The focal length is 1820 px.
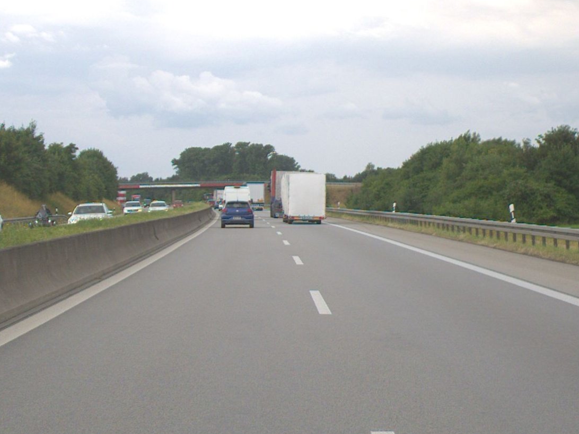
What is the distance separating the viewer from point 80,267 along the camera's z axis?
30143mm

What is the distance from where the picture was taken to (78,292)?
2806 centimetres

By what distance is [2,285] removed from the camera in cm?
2206

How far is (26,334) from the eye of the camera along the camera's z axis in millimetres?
19380

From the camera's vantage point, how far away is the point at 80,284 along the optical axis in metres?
28.6

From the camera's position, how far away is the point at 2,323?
20685mm

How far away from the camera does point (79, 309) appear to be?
23866mm

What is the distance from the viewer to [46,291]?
2505cm

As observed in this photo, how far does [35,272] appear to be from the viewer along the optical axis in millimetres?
25021
